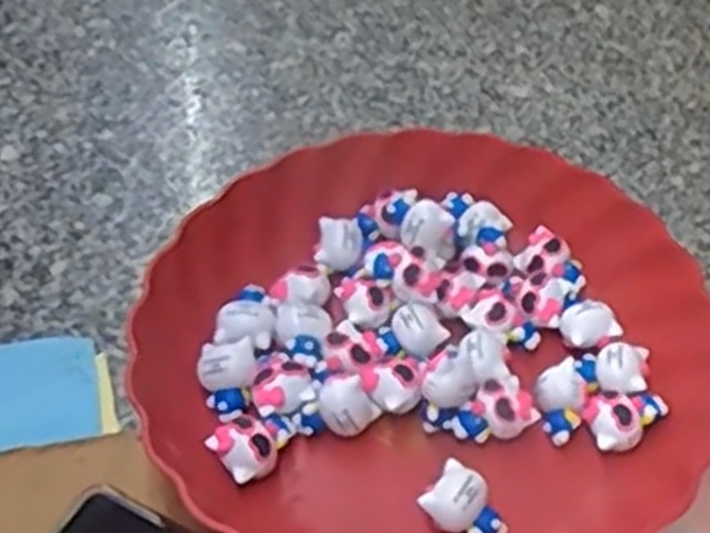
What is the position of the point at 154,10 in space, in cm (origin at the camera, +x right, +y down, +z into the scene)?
(-12.2, -15.6, 62.5)

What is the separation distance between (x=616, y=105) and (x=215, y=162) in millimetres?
235

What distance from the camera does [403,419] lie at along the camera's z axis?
1.451ft

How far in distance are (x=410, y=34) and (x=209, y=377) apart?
0.281m

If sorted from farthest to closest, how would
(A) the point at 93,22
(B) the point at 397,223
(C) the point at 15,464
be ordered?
1. (A) the point at 93,22
2. (B) the point at 397,223
3. (C) the point at 15,464

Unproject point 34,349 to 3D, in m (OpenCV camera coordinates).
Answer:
(-0.144, 0.037, 0.470)

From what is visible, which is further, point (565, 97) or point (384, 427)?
point (565, 97)

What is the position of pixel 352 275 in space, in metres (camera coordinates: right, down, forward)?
(-0.001, 0.004, 0.483)

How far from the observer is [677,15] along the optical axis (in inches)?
25.00

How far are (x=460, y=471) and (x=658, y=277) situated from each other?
13.3cm

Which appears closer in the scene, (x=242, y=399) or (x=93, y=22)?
(x=242, y=399)

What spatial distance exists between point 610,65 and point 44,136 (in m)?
0.330

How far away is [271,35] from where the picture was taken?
24.19 inches

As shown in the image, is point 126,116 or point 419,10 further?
point 419,10

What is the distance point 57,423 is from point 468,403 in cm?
17.4

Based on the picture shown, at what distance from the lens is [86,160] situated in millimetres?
549

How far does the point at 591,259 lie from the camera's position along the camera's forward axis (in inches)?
19.15

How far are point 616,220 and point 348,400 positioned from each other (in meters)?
0.159

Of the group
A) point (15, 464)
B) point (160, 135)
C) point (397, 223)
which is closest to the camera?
point (15, 464)

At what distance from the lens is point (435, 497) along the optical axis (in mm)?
398

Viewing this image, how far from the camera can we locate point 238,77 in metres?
0.592

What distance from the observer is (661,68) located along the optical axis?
0.604 metres

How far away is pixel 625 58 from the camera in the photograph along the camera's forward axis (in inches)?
23.94
